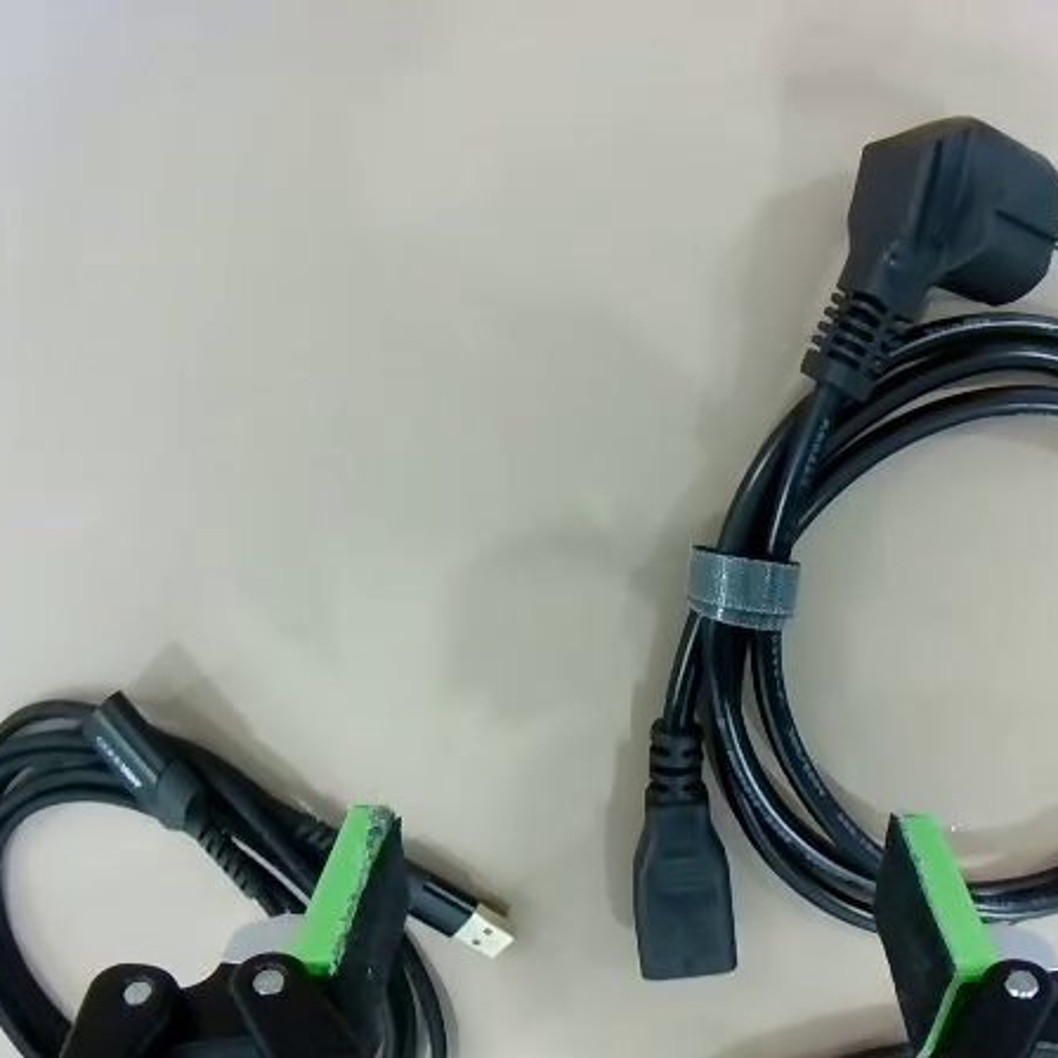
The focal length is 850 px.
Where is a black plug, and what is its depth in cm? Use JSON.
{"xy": [683, 886], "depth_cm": 18.3}
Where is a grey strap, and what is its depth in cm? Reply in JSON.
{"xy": [735, 591], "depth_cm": 16.6}
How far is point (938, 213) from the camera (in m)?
0.14
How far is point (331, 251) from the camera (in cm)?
17.0
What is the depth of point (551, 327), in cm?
17.5
